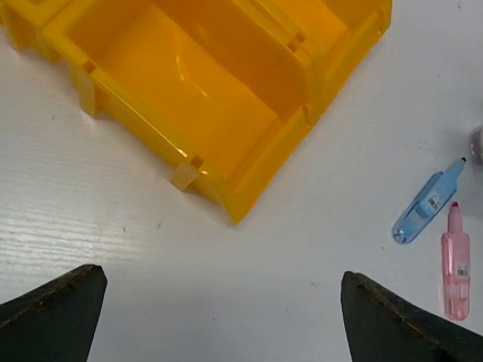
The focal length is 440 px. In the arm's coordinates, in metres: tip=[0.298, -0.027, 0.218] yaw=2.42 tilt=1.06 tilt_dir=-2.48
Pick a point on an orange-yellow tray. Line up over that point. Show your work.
Orange-yellow tray: pixel (249, 169)
Where the gripper would land: (150, 286)
Gap right in the image: about 0.067 m
Gap up in the image: about 0.088 m
Image right, in the arm's axes = (cos(yaw), sin(yaw)) = (cos(2.42), sin(2.42)) = (-0.751, 0.661)
Image up, in the arm's axes = (-sin(yaw), cos(yaw)) = (-0.661, -0.751)
Move = gap right * image right + gap up * image up = 0.067 * (-0.751, 0.661) + 0.088 * (-0.661, -0.751) = (-0.108, -0.022) m
New position = tip + move = (0.298, -0.027) + (-0.108, -0.022) = (0.190, -0.049) m
Length of the move = sqrt((-0.108)^2 + (-0.022)^2) = 0.110 m
Lined up before the move (within 0.02 m)? 0.110 >= 0.02, so no
